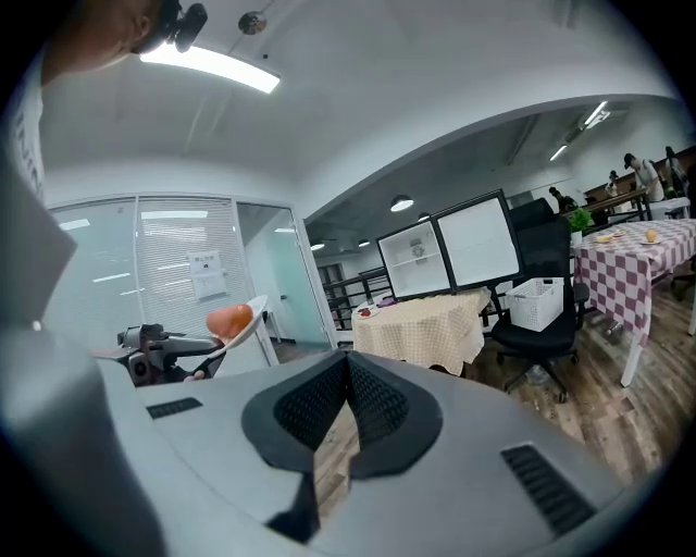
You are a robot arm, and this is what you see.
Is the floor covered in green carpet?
No, the floor has a brown wood-plank look.
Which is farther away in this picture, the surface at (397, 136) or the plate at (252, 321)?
the surface at (397, 136)
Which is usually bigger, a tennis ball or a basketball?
A basketball is bigger than a tennis ball.
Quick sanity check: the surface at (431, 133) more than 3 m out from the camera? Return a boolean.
false
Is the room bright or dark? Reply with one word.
Bright
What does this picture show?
It is a fisheye view past a gripper's dark, textured fingers into an office-like room with cloth-covered tables, an open white-lined cabinet and a white basket on a black chair.
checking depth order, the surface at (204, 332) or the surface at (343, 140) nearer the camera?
the surface at (204, 332)
